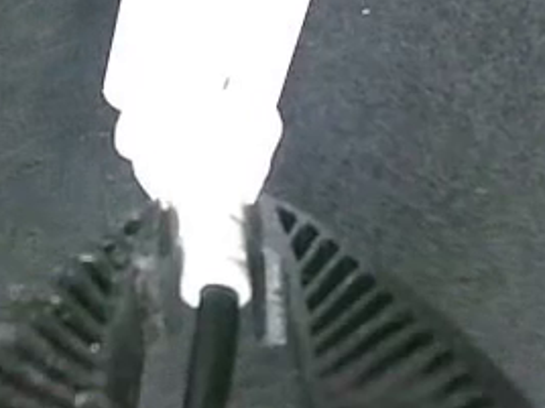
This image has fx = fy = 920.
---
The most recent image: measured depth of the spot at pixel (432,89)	17.7 cm
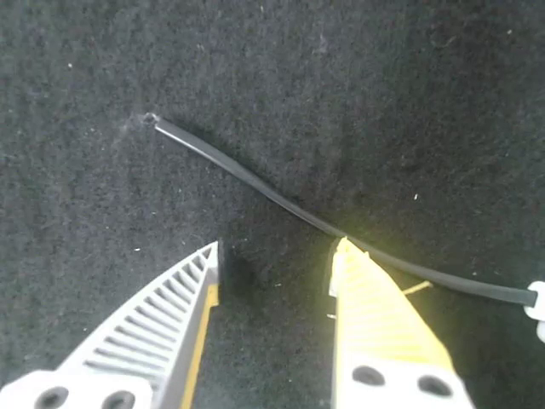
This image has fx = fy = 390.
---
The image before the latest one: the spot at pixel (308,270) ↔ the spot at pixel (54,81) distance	7.9 cm
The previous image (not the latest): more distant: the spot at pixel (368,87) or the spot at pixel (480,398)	the spot at pixel (368,87)
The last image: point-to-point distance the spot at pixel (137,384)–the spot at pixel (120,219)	7.1 cm
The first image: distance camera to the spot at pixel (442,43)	17.2 cm
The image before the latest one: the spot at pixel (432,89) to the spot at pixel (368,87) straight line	1.2 cm
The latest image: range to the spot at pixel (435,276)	12.9 cm
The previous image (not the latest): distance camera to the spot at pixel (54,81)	17.3 cm
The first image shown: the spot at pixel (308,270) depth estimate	11.7 cm
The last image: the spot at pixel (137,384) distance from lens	6.9 cm
